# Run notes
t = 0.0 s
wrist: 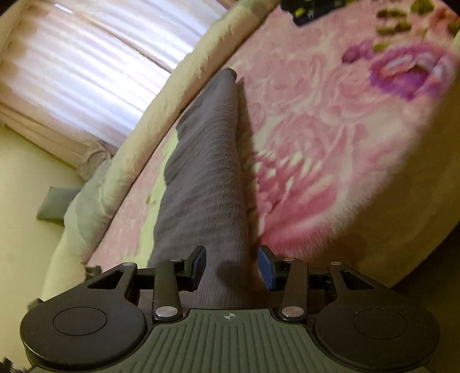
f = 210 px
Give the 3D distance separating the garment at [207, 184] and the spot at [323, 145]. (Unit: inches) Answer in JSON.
{"estimate_in": 4.9}
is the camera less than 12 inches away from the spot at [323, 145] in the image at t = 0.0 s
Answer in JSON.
{"estimate": true}
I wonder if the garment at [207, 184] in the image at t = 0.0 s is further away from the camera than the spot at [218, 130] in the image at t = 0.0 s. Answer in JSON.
{"estimate": false}
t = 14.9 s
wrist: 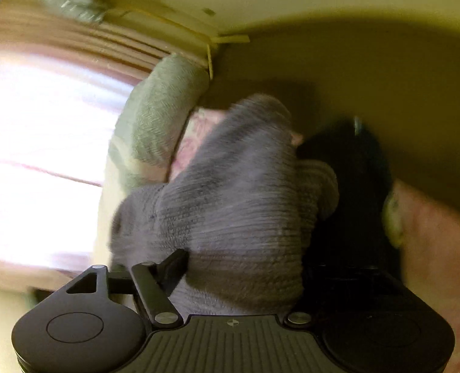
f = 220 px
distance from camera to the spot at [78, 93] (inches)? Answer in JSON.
{"estimate_in": 39.1}
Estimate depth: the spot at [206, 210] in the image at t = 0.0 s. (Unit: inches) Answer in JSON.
{"estimate_in": 8.2}
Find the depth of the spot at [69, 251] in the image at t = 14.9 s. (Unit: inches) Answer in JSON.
{"estimate_in": 57.9}
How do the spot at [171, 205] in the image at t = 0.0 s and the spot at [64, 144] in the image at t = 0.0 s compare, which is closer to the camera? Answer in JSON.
{"estimate": "spot at [171, 205] in the image at t = 0.0 s"}
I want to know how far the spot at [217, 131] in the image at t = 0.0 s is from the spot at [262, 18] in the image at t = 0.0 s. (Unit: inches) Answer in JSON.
{"estimate_in": 27.2}
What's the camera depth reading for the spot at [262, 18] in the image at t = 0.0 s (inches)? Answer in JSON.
{"estimate_in": 23.3}
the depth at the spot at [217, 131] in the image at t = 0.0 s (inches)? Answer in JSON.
{"estimate_in": 10.5}
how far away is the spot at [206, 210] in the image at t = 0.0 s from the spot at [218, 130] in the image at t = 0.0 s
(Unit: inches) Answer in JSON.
{"estimate_in": 4.5}
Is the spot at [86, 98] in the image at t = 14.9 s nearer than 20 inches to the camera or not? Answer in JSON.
{"estimate": false}
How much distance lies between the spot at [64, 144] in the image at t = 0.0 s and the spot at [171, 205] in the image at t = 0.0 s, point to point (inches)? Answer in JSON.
{"estimate_in": 84.5}
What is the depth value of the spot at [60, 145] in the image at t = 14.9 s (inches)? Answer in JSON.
{"estimate_in": 45.0}
